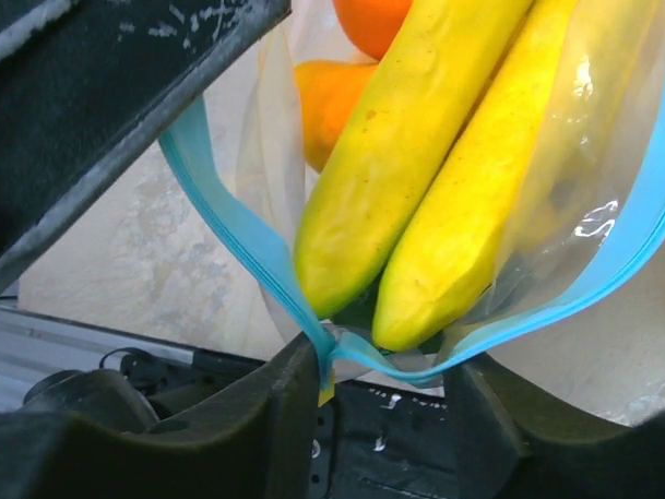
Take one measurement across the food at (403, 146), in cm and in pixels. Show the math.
True span ≈ 2.7 cm
Endpoints: (350, 116), (439, 166)
Span in pixels = sqrt((439 - 350)^2 + (166 - 116)^2) = 102 px
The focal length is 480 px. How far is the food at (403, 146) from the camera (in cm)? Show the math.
Depth = focal length * true span / span in pixels = 480 * 2.7 / 102 = 12.7 cm
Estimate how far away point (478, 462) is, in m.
0.085
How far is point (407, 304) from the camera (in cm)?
12.0
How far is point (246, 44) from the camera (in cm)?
9.5
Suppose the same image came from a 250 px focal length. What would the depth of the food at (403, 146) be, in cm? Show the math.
Depth = focal length * true span / span in pixels = 250 * 2.7 / 102 = 6.6 cm
